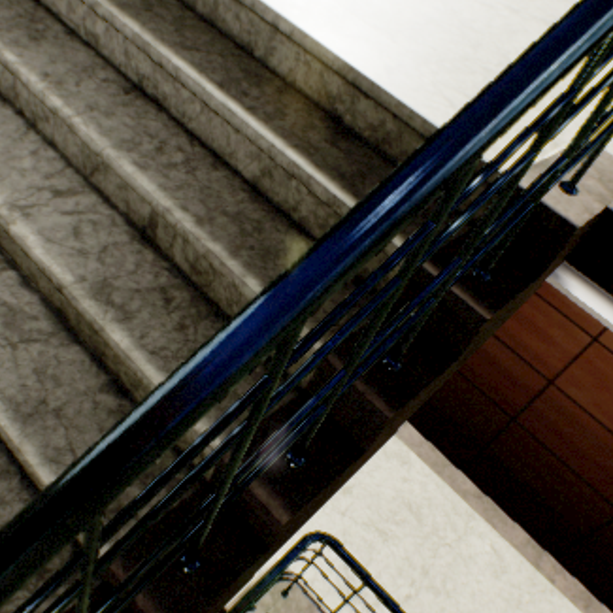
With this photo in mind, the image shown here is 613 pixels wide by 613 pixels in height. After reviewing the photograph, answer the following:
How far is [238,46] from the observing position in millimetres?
2064

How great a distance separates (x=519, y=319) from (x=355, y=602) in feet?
7.78

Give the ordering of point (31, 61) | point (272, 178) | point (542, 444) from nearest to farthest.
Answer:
1. point (272, 178)
2. point (31, 61)
3. point (542, 444)

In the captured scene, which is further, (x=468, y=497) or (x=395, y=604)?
(x=468, y=497)

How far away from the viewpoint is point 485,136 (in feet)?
2.52

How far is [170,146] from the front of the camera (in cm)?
186

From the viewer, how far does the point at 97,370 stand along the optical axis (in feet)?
5.37

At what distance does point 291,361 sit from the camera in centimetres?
87

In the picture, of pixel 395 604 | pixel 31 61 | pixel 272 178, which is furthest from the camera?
pixel 395 604

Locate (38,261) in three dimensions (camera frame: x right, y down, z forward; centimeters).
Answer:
(-73, -12, 162)

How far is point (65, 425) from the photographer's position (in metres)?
1.49

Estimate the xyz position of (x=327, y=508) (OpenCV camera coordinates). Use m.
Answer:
(0.16, 1.61, 4.71)

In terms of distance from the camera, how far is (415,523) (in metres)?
4.88

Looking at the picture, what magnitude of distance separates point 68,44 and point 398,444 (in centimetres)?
426

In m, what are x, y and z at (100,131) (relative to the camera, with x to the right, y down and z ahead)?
(-0.61, -0.52, 1.80)

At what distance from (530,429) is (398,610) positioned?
203cm

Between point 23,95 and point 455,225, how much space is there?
1.60m

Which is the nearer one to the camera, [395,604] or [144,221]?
[144,221]

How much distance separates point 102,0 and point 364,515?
4023 mm

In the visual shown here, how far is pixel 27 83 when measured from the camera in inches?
73.7

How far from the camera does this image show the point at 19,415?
147 centimetres

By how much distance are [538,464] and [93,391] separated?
4166 millimetres
